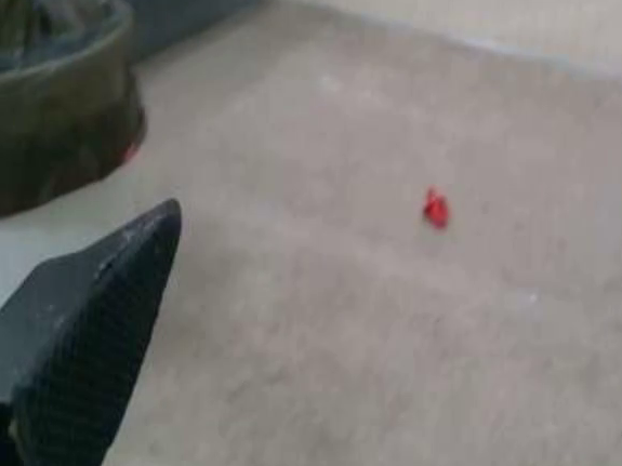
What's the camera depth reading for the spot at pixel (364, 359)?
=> ~22.6 inches
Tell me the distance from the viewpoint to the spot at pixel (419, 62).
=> ~49.3 inches
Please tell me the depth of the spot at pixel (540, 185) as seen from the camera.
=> ~33.4 inches
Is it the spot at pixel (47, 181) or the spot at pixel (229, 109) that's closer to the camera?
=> The spot at pixel (47, 181)
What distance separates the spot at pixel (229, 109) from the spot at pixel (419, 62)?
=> ~19.6 inches
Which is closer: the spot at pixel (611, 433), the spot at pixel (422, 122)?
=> The spot at pixel (611, 433)
